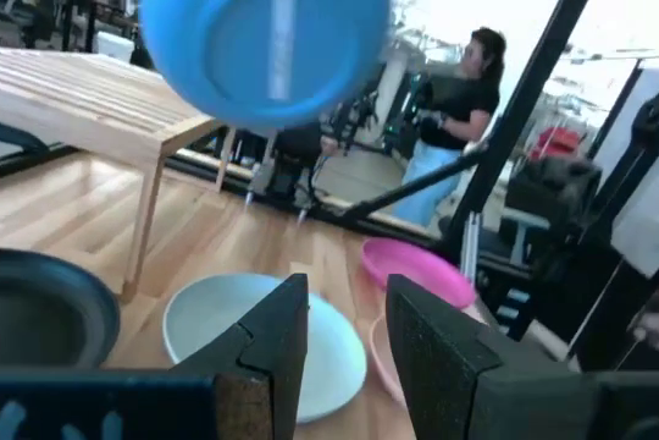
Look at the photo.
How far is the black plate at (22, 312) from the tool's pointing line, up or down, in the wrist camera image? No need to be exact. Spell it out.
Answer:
Down: five inches
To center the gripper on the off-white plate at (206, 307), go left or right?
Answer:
Left
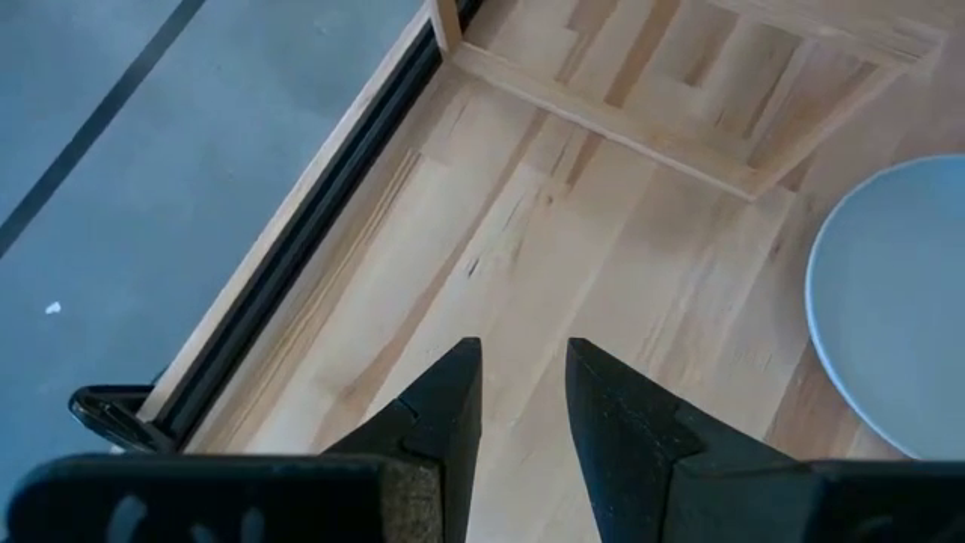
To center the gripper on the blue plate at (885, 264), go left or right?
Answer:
Right
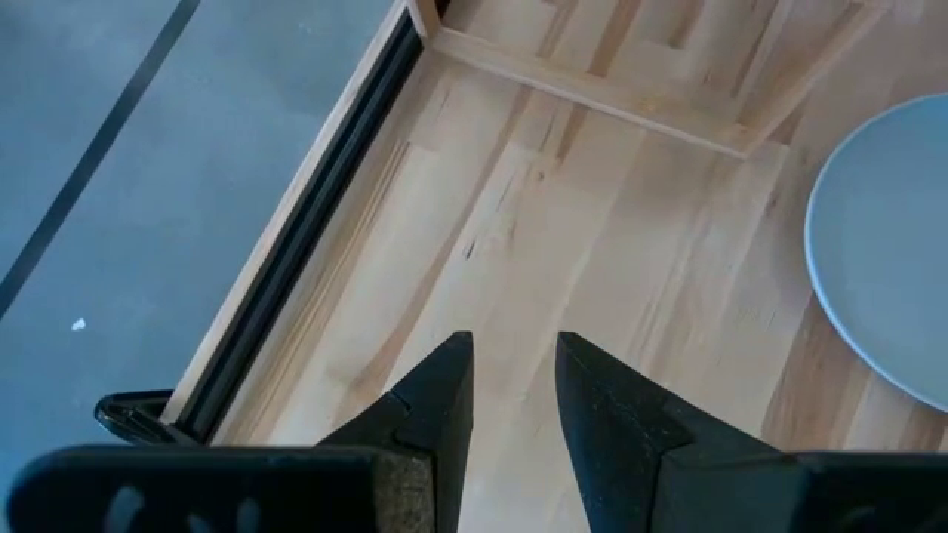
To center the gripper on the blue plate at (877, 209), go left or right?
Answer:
Right
